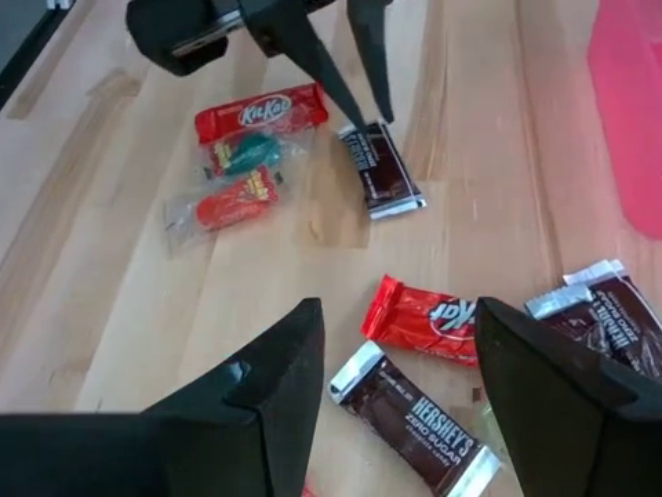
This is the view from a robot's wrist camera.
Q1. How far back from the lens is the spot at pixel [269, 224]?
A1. Roughly 263 millimetres.

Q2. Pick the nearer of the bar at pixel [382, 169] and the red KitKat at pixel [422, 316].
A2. The red KitKat is closer to the camera.

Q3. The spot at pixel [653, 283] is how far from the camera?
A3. The spot at pixel [653, 283] sits about 216 millimetres away.

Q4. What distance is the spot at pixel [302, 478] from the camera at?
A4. That's 86 millimetres.

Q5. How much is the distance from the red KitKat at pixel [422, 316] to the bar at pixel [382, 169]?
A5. Just about 96 millimetres.

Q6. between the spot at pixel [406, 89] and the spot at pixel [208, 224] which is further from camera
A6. Looks like the spot at pixel [406, 89].

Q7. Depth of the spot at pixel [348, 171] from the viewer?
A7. Approximately 275 millimetres.

